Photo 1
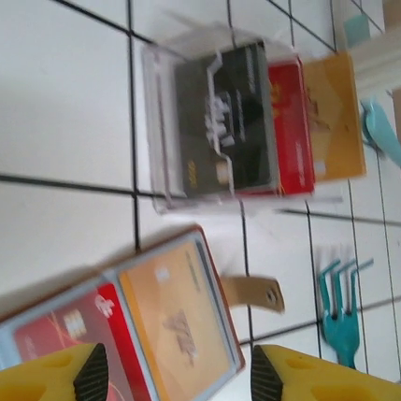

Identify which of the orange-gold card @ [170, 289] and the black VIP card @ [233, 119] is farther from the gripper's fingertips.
black VIP card
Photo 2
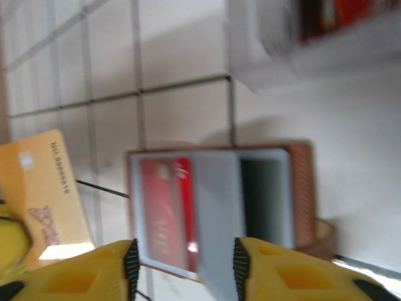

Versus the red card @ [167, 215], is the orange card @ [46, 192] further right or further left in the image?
left
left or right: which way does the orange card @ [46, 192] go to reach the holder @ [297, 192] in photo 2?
right
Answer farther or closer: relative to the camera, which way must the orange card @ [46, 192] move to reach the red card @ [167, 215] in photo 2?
farther
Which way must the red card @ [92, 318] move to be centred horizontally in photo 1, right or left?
right
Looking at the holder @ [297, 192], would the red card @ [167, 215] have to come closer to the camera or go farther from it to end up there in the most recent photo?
closer
